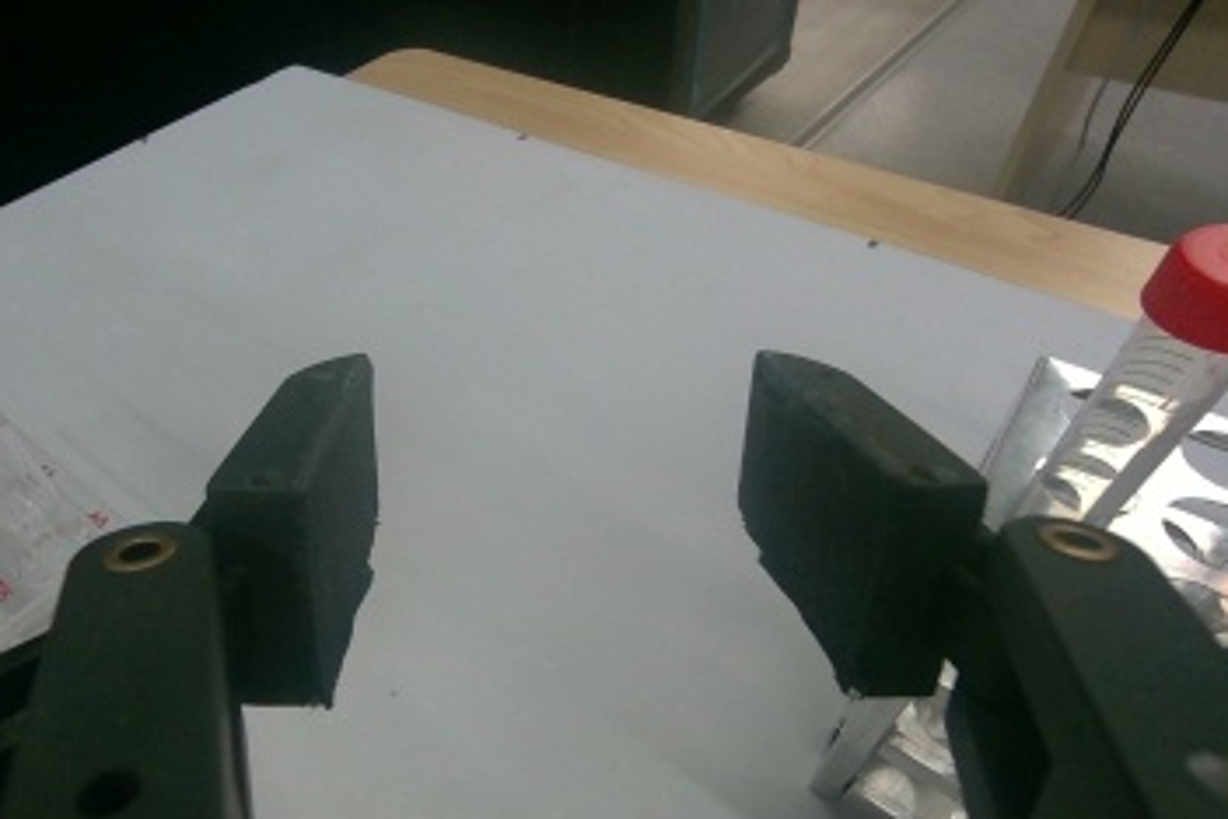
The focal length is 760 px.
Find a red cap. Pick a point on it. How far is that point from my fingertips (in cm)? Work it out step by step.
Where the fingertips would meet: pixel (566, 464), depth ≈ 11.2 cm
Red cap: pixel (1194, 295), depth ≈ 11.9 cm
Forward = object depth - fingertip depth = 11.9 - 11.2 = 0.7 cm
Right of the fingertips ≈ 9.9 cm
Down from the fingertips ≈ -2.6 cm
Straight-line distance = √(forward² + right² + down²) = √(0.7² + 9.9² + (-2.6)²) = 10.3 cm
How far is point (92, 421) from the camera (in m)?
0.300
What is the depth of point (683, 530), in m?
0.248
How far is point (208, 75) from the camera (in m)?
0.930
